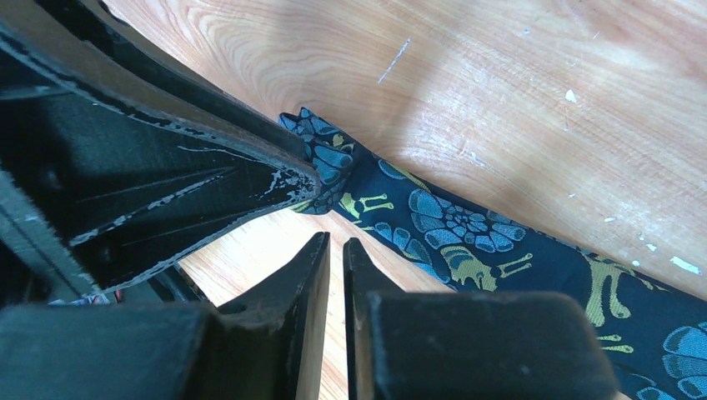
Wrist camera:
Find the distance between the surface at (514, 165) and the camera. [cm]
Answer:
About 14.3 centimetres from the camera.
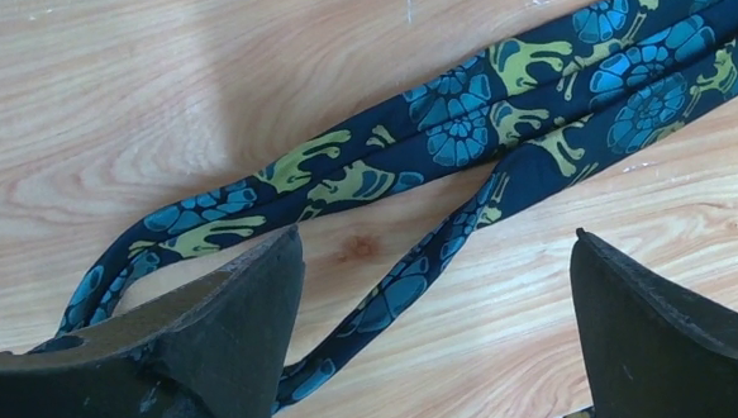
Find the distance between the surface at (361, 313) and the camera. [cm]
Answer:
About 22.2 centimetres from the camera.
